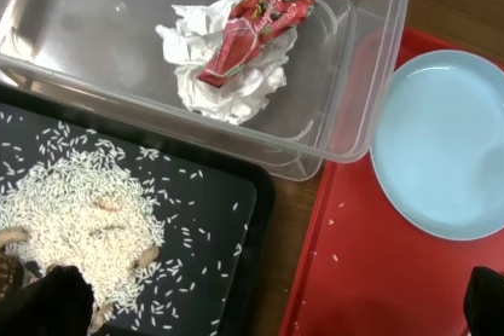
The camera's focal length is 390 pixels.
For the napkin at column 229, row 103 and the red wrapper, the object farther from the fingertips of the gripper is the red wrapper.
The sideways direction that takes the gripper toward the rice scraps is left.
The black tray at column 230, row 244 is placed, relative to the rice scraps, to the right in this shot.
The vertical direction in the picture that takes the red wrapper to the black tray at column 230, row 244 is down.
